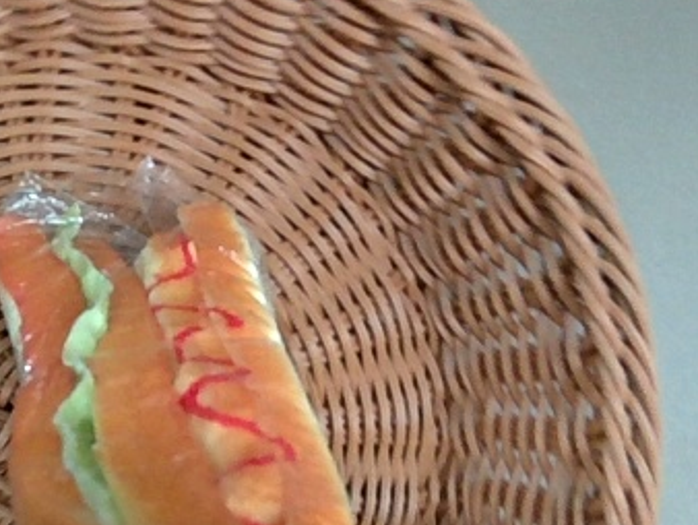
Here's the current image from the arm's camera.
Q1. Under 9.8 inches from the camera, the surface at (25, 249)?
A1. yes

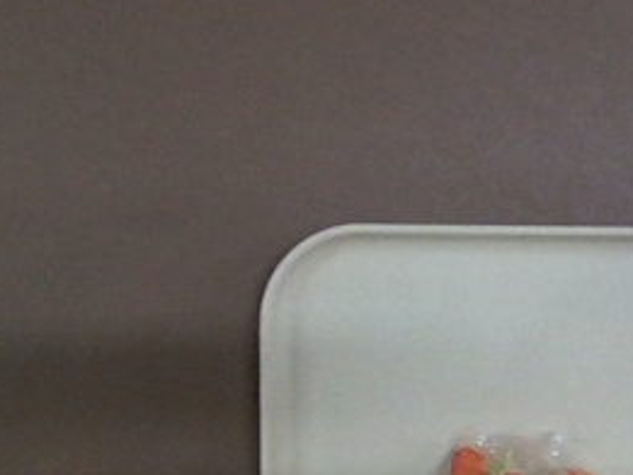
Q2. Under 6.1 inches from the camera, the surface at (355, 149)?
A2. no

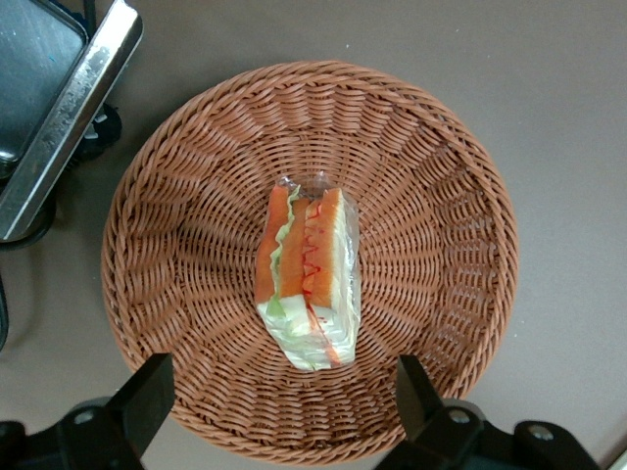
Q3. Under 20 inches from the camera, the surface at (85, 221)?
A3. yes

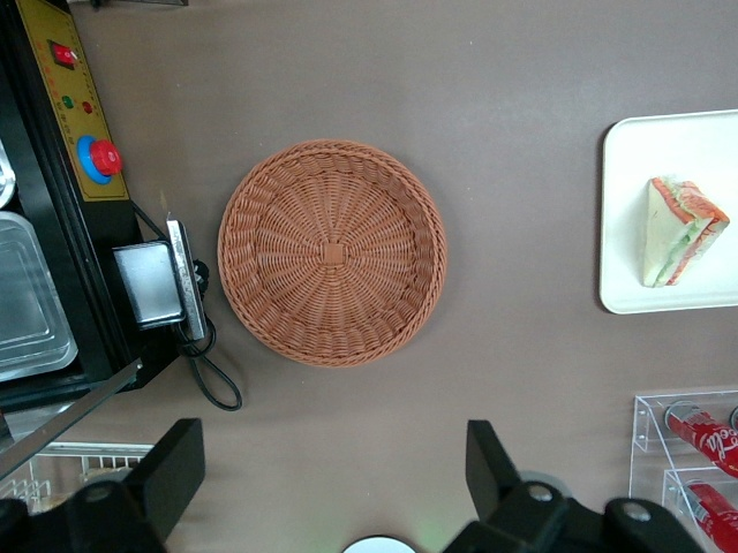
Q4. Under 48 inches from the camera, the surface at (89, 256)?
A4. yes

